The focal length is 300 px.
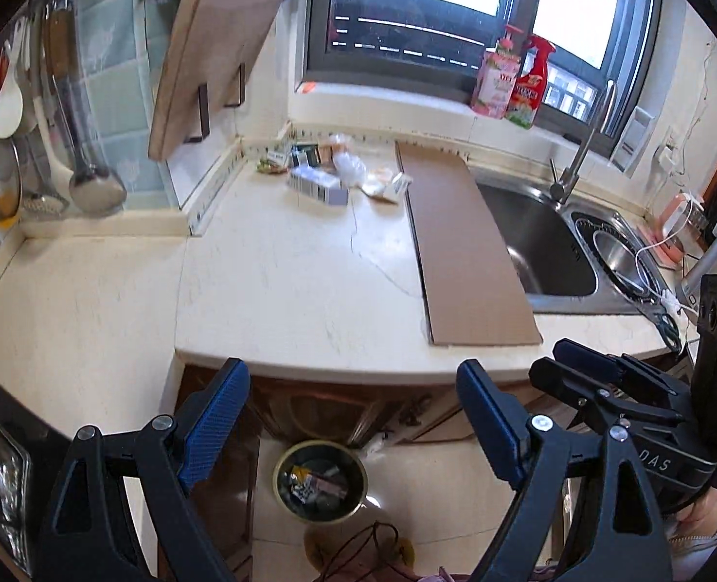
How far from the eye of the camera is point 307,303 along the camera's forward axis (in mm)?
364

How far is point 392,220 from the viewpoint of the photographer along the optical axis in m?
0.49

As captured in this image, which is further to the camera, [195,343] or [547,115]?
[547,115]

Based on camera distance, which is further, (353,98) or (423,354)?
(353,98)

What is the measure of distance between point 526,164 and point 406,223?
501mm

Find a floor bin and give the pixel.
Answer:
(320, 482)

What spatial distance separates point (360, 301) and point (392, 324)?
0.05 meters

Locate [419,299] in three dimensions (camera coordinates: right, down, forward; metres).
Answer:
(0.080, 0.011, 0.391)

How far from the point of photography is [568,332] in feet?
1.29

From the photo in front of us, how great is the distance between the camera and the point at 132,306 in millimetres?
319

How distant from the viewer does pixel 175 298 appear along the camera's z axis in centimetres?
33.8

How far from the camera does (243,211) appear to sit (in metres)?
0.46

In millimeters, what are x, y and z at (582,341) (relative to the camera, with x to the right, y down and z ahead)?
(366, 85, 387)

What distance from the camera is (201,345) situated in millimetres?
306

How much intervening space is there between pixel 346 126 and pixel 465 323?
1.756 feet

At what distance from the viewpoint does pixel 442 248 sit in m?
0.46

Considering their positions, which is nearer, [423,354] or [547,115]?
[423,354]

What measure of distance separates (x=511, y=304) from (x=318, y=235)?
0.30 metres

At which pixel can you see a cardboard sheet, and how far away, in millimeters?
(464, 249), 463 millimeters
